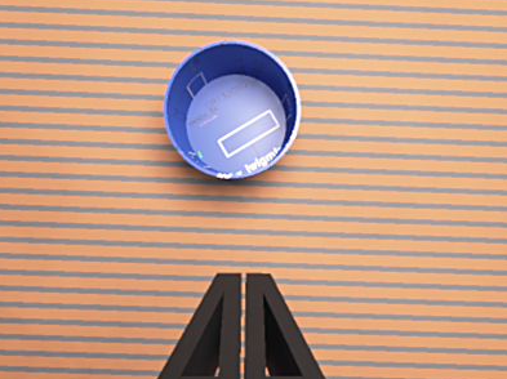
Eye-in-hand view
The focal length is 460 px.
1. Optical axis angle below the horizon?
88 deg
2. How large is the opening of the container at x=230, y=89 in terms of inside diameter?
54 mm
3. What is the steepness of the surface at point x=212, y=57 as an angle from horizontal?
87 deg
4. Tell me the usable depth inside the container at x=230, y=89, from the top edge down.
36 mm
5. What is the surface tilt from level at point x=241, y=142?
0 deg
